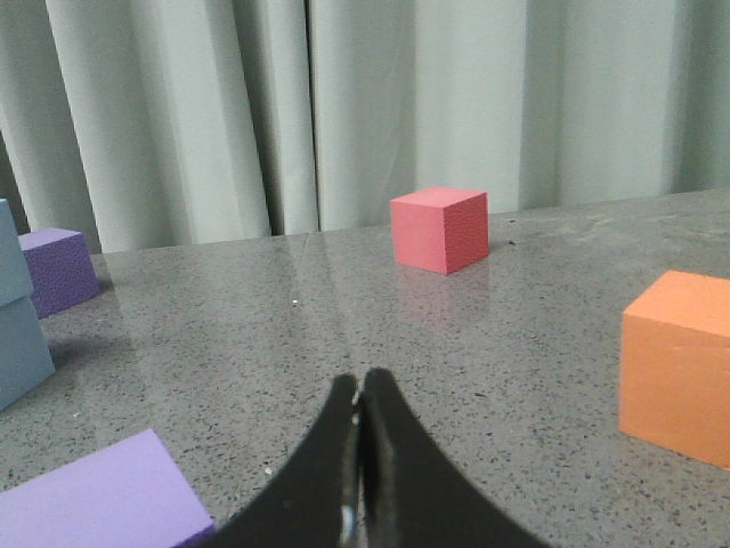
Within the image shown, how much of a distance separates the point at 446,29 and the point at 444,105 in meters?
0.078

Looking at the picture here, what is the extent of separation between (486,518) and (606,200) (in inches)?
26.02

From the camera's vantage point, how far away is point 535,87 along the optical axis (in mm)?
607

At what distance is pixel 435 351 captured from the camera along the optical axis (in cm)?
35.5

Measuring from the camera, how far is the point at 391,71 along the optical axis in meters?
0.623

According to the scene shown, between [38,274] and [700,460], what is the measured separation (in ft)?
1.567

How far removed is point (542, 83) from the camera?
0.613 m

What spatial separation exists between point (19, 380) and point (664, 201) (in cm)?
61.7

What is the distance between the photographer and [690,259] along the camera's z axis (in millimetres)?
453

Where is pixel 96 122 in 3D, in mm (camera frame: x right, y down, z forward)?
(-285, -148, 609)

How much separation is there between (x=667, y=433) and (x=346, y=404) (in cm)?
21.0

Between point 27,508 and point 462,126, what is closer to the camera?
point 27,508

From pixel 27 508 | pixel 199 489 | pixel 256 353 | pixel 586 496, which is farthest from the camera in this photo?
pixel 256 353

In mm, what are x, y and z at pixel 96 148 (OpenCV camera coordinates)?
(-289, -122, 617)

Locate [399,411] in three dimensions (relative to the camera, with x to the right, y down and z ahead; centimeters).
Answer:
(0.6, 2.5, 9.5)

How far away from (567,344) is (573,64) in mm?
394

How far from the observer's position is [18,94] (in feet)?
2.011

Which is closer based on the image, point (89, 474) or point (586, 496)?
point (89, 474)

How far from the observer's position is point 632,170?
0.641 m

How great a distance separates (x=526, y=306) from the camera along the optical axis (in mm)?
404

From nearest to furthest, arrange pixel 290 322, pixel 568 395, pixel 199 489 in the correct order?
pixel 199 489, pixel 568 395, pixel 290 322

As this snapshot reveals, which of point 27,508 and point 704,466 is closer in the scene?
point 27,508

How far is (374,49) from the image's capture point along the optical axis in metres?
0.604
